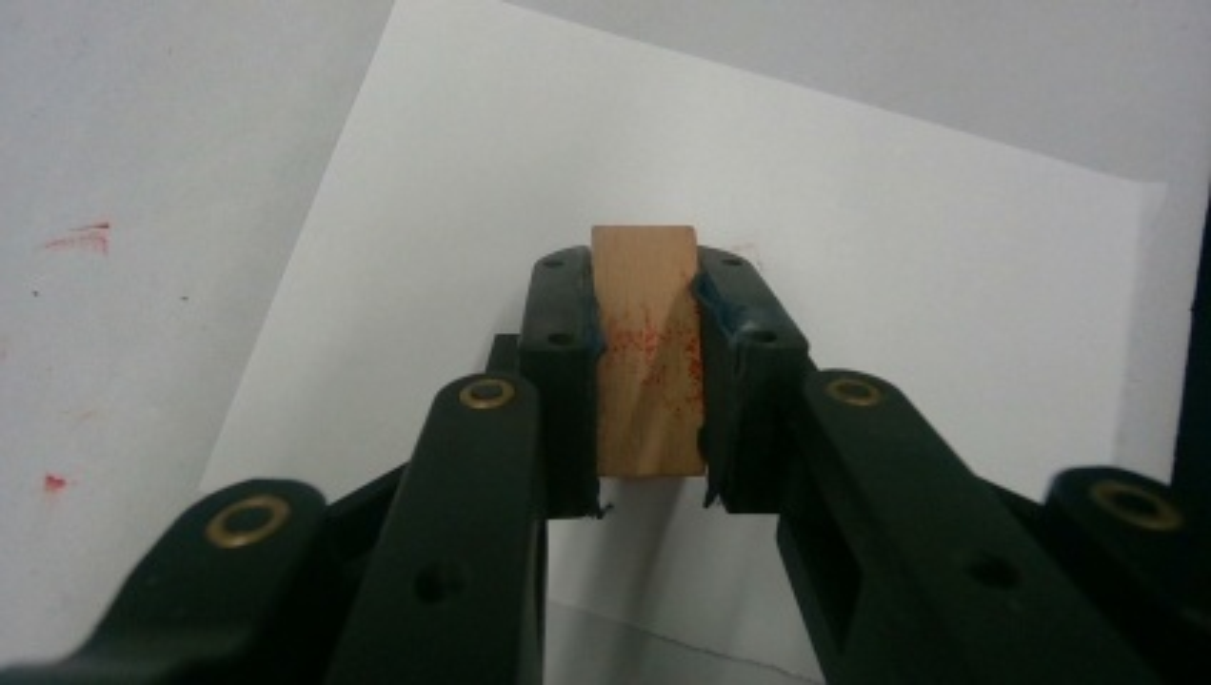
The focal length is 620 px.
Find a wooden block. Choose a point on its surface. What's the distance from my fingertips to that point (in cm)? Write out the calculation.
Where the fingertips would meet: at (633, 316), depth ≈ 10.8 cm
Wooden block: at (649, 343), depth ≈ 9.5 cm
Ahead = object depth - fingertip depth = 9.5 - 10.8 = -1.3 cm
Right of the fingertips ≈ 0.2 cm
Down from the fingertips ≈ 0.5 cm
Total distance = √(ahead² + right² + down²) = √((-1.3)² + 0.2² + 0.5²) = 1.4 cm
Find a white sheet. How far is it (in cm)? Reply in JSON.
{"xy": [886, 286], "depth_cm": 11.3}
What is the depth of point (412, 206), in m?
0.114
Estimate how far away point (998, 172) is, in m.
0.118
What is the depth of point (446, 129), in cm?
11.6
